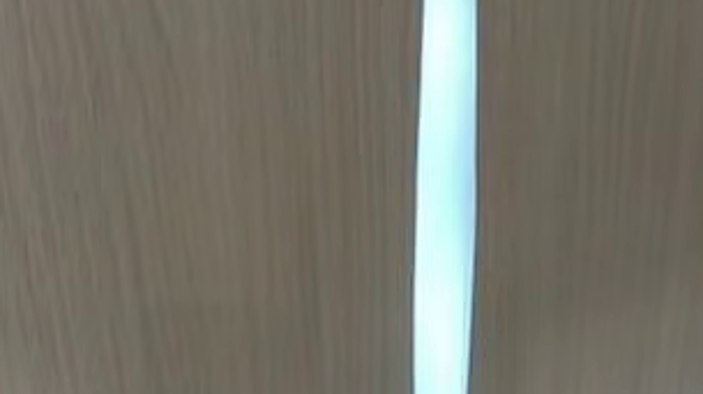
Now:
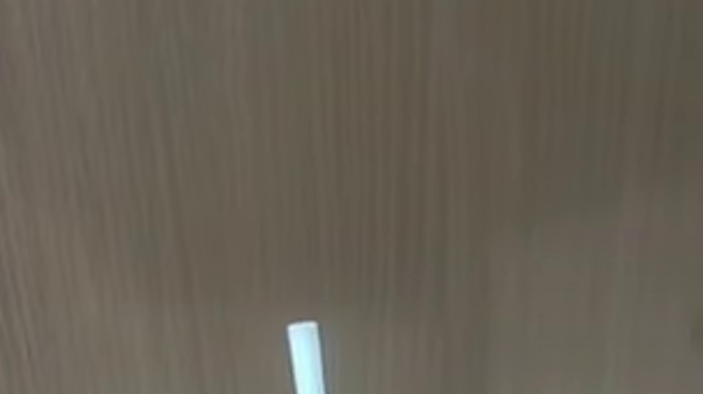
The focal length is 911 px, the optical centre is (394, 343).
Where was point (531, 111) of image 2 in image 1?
[570, 179]
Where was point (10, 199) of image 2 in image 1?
out of view
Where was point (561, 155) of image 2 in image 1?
[603, 227]
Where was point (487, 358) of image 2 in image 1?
out of view
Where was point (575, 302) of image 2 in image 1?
[616, 392]
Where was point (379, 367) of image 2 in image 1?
out of view
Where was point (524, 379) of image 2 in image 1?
out of view
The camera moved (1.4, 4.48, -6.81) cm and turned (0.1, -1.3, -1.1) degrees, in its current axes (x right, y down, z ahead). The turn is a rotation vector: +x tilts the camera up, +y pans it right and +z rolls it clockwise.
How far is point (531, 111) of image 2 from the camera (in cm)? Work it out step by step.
In image 1: (570, 179)
Lens distortion: small
Without the rotation = (570, 179) rotated by (-0.1, 1.3, 1.1) degrees = (595, 183)
Shift in y = 183 - 111 = 72 px
Pixels from centre = 183 - 343 = -160 px
Depth = (focal length * move down - pixels from centre * move ahead) / shift = (911 * 4.48 - (-160) * (-6.81)) / 72 = (4081.28 - 1089.6) / 72 = 2991.68 / 72 = 41.6 cm
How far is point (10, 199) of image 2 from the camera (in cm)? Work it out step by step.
In image 1: out of view, so can't triangulate
Depth by eye ~ 30.9 cm
